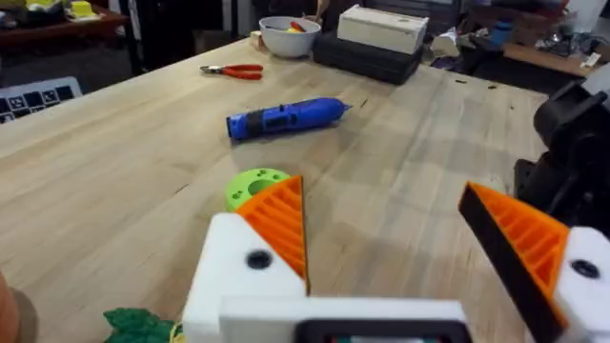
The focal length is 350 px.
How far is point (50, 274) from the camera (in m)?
0.318
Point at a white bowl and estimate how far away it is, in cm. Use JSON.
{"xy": [288, 35], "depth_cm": 80.4}
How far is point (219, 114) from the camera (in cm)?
59.5
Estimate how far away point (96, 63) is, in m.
3.104
